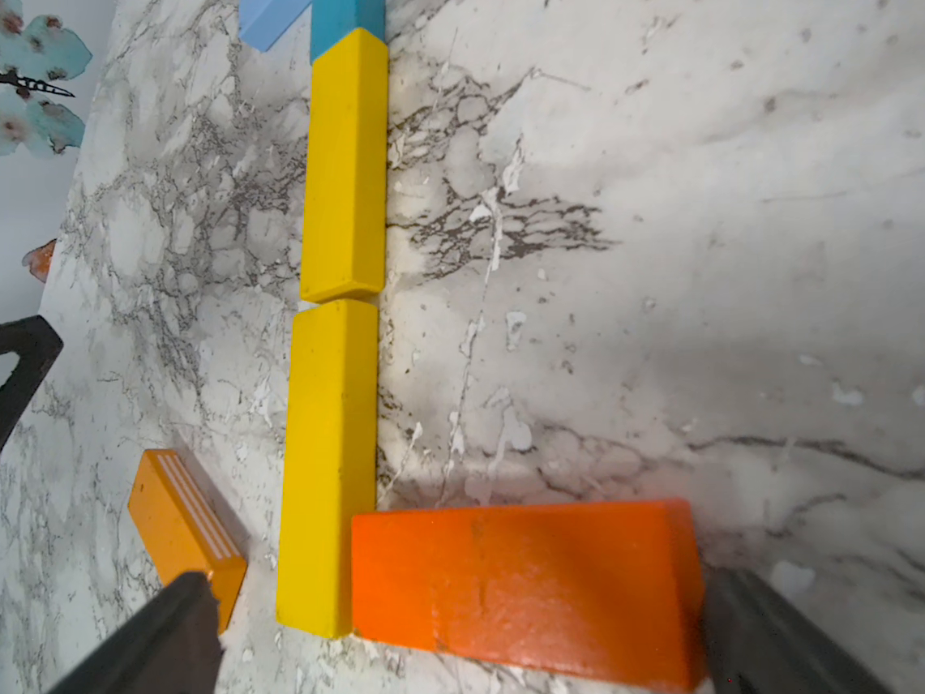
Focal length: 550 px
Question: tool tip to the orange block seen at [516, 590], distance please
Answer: 2.4 cm

